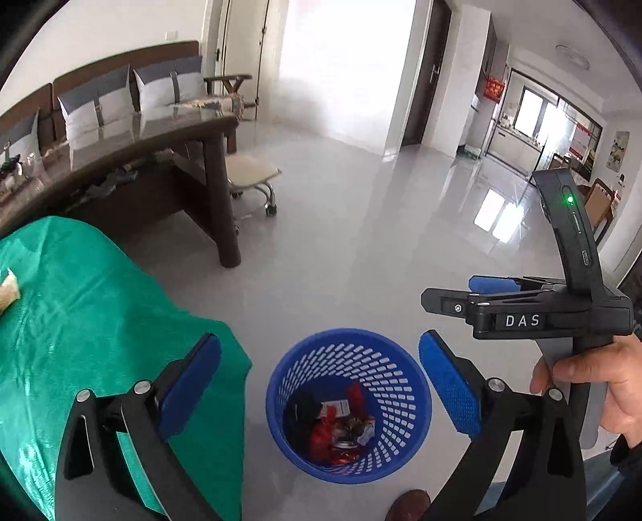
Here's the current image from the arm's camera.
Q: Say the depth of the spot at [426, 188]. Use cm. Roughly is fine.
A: 159 cm
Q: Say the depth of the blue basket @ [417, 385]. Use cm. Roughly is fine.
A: 34 cm
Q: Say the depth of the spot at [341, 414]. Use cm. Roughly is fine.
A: 45 cm
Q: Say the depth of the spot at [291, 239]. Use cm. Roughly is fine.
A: 94 cm
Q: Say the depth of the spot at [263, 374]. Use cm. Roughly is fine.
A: 55 cm
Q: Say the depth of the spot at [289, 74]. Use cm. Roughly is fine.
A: 198 cm
